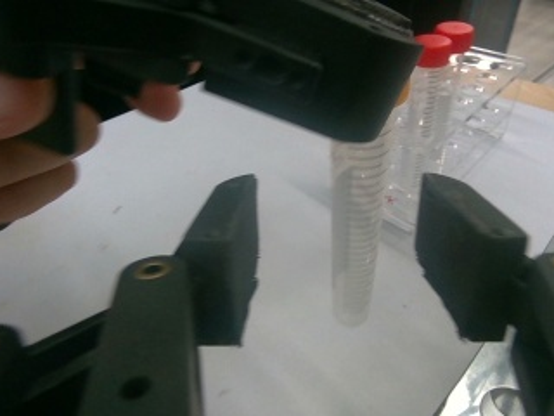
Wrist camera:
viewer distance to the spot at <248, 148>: 0.362 m
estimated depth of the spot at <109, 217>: 0.312 m
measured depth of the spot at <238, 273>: 0.081 m
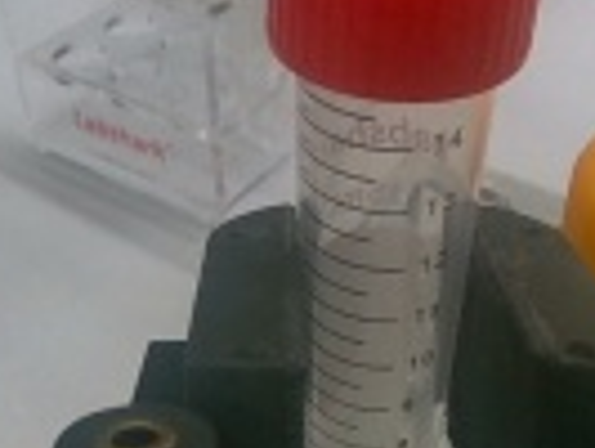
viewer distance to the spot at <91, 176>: 0.315 m
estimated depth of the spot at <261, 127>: 0.297 m
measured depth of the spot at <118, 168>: 0.306 m
